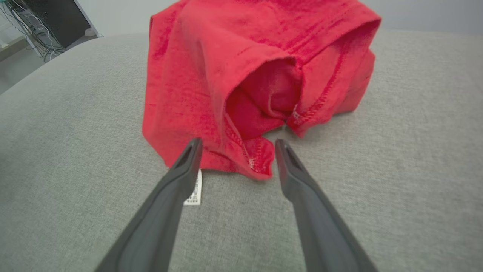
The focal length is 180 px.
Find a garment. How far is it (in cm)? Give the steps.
Pixel: (260, 162)
Edges: (146, 89), (365, 89)
Size in pixels = 365 - 146 = 219 px
Real size: about 17.8 cm
Distance = focal length * real size / size in pixels = 180 * 17.8 / 219 = 14.6 cm
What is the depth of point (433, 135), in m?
0.143
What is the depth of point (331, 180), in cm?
13.4
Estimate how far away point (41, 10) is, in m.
1.275
